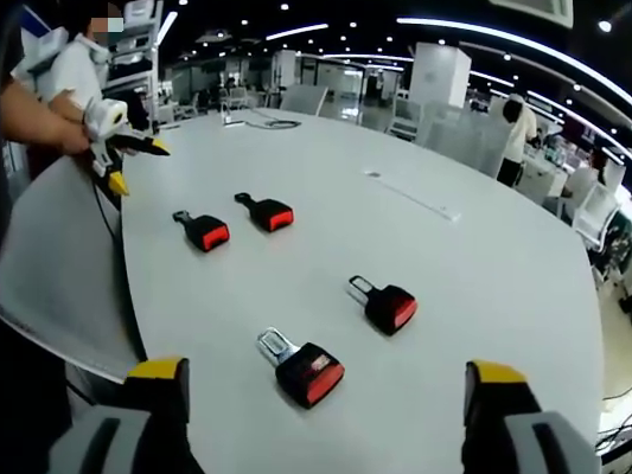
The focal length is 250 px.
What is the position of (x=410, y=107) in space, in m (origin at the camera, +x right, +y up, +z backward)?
(1.313, 1.833, -3.001)

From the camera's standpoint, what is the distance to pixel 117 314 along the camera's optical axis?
0.786ft

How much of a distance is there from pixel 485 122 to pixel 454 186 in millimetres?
523

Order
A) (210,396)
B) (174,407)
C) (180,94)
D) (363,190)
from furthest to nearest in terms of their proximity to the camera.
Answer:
1. (180,94)
2. (363,190)
3. (210,396)
4. (174,407)

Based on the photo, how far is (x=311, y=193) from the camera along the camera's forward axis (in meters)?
0.525

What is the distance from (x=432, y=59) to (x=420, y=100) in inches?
41.07

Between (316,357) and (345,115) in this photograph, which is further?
(345,115)

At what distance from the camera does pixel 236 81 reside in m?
5.664

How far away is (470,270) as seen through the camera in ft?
1.171

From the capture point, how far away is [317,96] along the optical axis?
1.609m

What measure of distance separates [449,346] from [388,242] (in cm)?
20.2

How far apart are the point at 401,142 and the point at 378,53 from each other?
6.470 meters

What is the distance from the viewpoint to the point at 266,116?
1.421 metres

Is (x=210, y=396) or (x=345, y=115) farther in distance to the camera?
(x=345, y=115)

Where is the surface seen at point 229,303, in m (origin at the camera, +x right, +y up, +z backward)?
(-0.102, -0.078, -0.275)

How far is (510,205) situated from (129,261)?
1.004 metres

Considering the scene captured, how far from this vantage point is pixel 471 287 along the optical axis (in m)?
0.326

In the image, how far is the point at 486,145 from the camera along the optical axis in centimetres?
86.2

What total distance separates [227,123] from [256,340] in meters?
1.256

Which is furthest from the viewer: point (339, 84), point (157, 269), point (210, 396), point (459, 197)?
point (339, 84)

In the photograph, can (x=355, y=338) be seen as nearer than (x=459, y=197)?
Yes

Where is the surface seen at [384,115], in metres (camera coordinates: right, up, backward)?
(1.654, 2.971, -5.442)

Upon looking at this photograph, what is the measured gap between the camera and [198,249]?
0.351m
